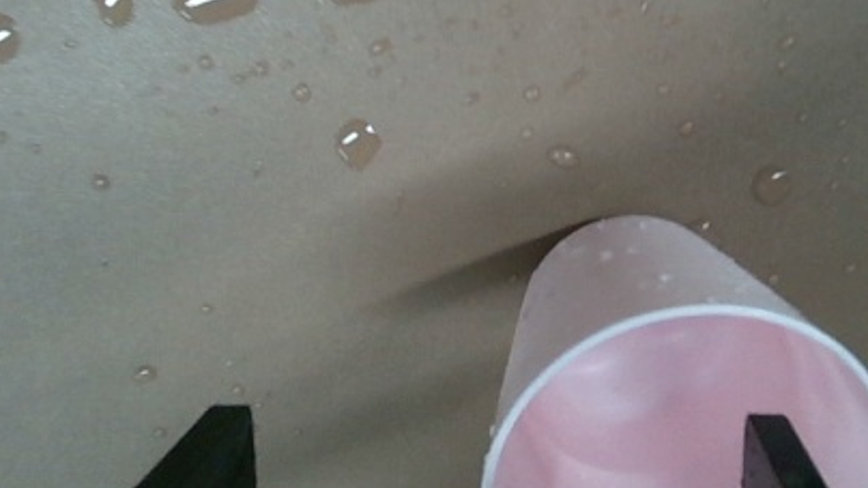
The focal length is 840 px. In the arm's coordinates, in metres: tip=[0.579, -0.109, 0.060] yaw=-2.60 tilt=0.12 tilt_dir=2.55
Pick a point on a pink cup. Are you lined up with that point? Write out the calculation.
Pink cup: at (647, 345)
Going straight down, the gripper lands at: (500, 459)
Gap right in the image ≈ 0.039 m
Gap up in the image ≈ -0.006 m, ignoring height (the point only appears above the landing spot because of the viewpoint)
Image right, in the arm's axes = (cos(yaw), sin(yaw)) = (cos(-2.60), sin(-2.60)) = (-0.857, -0.516)
Image up, in the arm's axes = (-sin(yaw), cos(yaw)) = (0.516, -0.857)
Move = gap right × image right + gap up × image up = 0.039 × (-0.857, -0.516) + (-0.006) × (0.516, -0.857) = (-0.037, -0.015) m
New position = tip + move = (0.579, -0.109) + (-0.037, -0.015) = (0.542, -0.124) m
Length of the move = √((-0.037)² + (-0.015)²) = 0.040 m
Lined up (within 0.02 m)? 0.040 ≥ 0.02, so no
